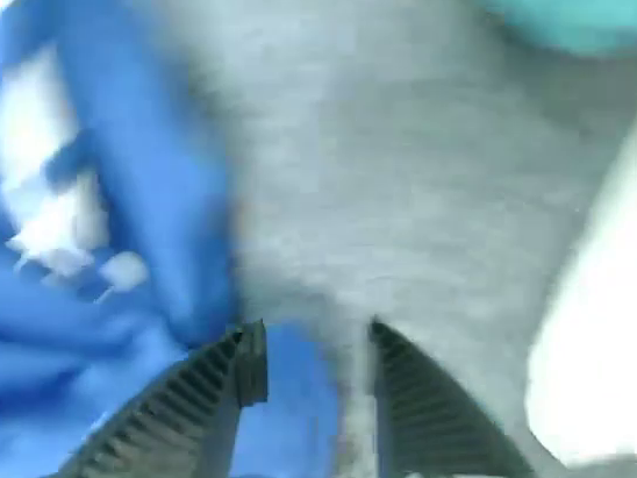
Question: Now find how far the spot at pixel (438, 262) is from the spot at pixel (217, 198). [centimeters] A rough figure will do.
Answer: About 9 cm apart.

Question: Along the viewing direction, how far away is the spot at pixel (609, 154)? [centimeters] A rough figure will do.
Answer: It's about 18 cm away.

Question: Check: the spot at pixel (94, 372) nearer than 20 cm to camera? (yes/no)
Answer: Yes.

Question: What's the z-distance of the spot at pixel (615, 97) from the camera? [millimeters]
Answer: 177 mm or so.

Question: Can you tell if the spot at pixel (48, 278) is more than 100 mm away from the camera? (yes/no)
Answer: Yes.

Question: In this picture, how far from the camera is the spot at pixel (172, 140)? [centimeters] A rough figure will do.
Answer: Somewhere near 14 cm.

